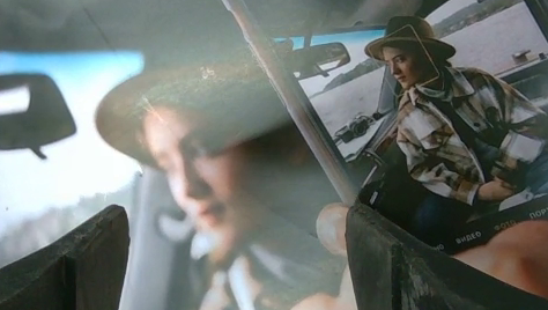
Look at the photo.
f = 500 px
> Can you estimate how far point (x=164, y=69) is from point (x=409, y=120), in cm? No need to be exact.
Somewhere around 8 cm.
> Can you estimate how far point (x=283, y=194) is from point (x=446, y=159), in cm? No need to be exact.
Somewhere around 5 cm.
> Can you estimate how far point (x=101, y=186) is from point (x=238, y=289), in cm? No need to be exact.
Somewhere around 6 cm.
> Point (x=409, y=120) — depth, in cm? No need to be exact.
About 14 cm from the camera.
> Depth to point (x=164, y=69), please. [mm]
It's roughly 161 mm from the lens.
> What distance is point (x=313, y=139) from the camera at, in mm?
151 mm from the camera.
